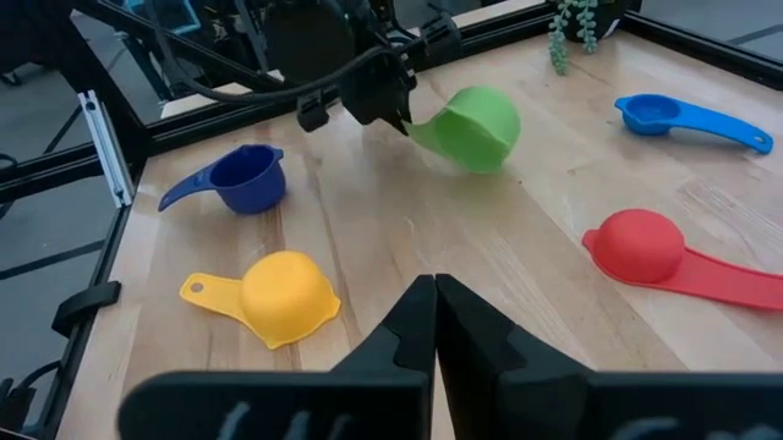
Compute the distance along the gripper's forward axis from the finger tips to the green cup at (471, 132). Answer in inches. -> 10.2 in.
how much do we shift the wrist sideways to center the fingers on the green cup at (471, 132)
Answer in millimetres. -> 58 mm right.
